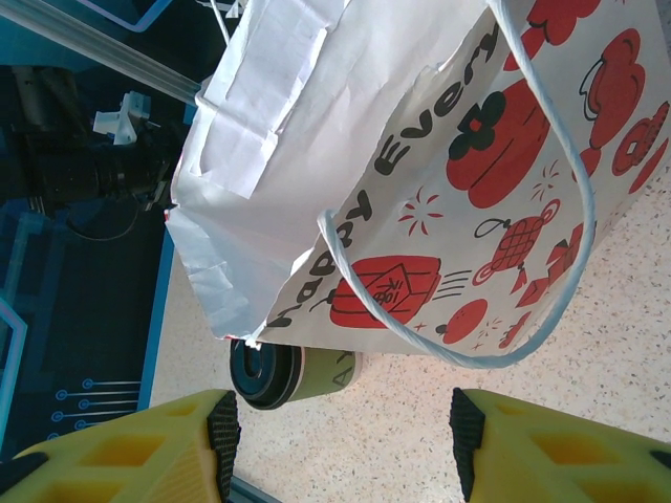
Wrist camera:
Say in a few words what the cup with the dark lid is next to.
Next to the paper bag
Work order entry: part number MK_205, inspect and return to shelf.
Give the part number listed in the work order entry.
Part number MK_205
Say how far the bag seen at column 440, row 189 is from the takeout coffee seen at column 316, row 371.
Approximately 248 millimetres
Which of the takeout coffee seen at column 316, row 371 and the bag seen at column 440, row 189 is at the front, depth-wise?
The bag
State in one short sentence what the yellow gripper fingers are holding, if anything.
The gripper fingers are not holding anything.
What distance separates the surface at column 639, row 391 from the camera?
Approximately 275 millimetres
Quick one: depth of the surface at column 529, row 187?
Approximately 203 millimetres
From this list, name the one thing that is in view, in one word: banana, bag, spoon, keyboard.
Bag
